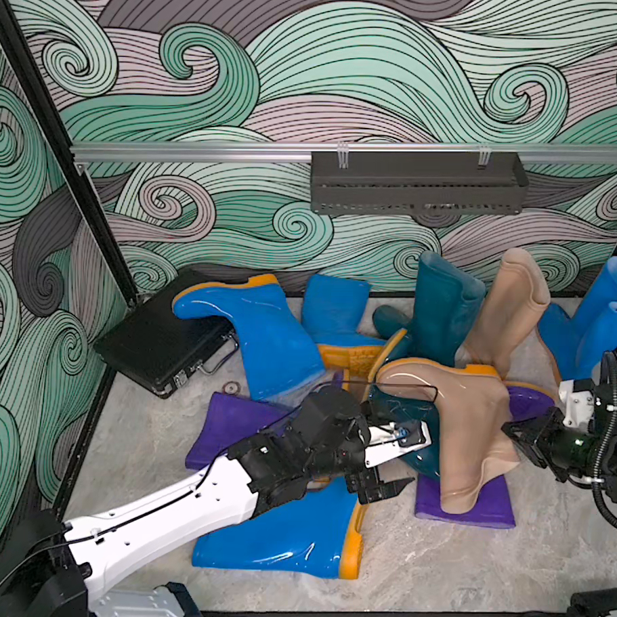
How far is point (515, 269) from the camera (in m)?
0.92
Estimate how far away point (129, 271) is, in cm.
121.6
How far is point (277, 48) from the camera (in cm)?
84.6
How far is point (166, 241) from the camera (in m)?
1.17
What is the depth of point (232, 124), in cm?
94.7
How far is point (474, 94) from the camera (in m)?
0.90
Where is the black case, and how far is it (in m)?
(163, 349), 1.081 m
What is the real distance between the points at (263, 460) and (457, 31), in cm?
75.4
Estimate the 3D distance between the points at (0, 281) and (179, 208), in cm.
40.0
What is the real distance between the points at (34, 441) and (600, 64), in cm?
121.9
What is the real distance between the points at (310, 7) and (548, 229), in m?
0.69
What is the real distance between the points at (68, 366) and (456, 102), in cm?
92.4
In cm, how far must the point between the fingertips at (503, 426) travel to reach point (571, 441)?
13.3
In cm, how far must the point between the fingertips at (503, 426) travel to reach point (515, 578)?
26.5
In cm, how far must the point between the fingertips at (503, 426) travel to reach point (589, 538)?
28.8
